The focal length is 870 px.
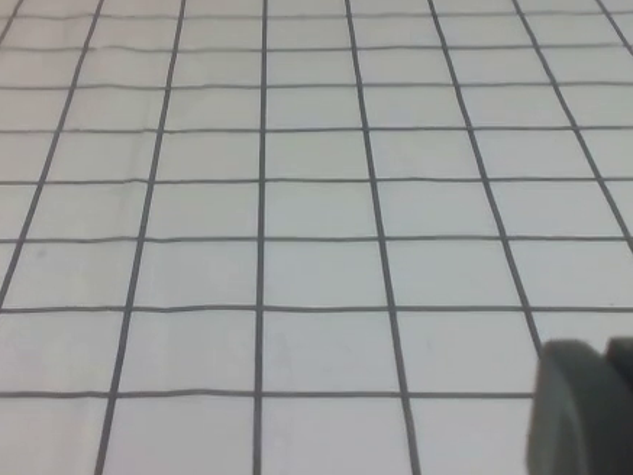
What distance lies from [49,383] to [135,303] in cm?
4.3

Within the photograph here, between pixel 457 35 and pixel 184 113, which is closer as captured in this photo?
pixel 184 113

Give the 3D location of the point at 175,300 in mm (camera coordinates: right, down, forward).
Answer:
(-51, 23, 313)

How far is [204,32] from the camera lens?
471 mm

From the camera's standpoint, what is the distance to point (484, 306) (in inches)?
12.40

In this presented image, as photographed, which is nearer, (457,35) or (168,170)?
(168,170)

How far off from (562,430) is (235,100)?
33.3 centimetres

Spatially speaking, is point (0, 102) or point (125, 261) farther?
point (0, 102)

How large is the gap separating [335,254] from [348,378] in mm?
62

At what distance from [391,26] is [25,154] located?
0.210 meters

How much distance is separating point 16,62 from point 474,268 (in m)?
0.260

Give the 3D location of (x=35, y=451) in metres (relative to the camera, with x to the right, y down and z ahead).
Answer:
(-0.085, 0.065, 0.262)

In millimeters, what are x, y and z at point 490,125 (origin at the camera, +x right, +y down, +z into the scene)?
(79, -51, 405)

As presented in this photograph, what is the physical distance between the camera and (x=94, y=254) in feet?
1.087

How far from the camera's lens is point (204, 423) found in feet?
0.890

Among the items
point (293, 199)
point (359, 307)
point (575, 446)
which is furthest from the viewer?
point (293, 199)

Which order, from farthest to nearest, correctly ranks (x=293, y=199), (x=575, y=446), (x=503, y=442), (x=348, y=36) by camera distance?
1. (x=348, y=36)
2. (x=293, y=199)
3. (x=503, y=442)
4. (x=575, y=446)

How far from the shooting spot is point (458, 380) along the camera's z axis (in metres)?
0.288

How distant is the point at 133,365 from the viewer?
28.9 centimetres

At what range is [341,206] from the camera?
35.7 centimetres

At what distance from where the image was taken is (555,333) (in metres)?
0.305

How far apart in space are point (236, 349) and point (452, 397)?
0.072 meters

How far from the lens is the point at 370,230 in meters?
0.345
